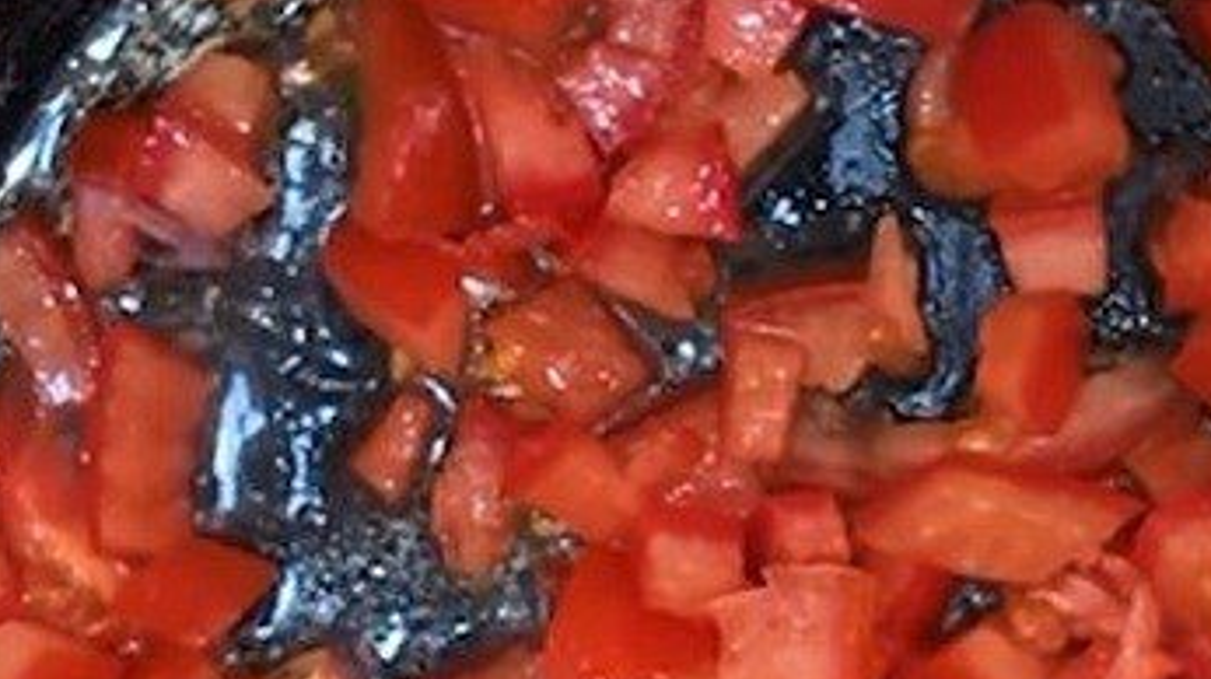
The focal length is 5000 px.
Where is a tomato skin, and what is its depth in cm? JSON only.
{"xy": [992, 519], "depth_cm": 38.4}
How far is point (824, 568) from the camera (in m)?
0.383
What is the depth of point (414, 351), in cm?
39.4
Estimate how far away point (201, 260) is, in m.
0.399
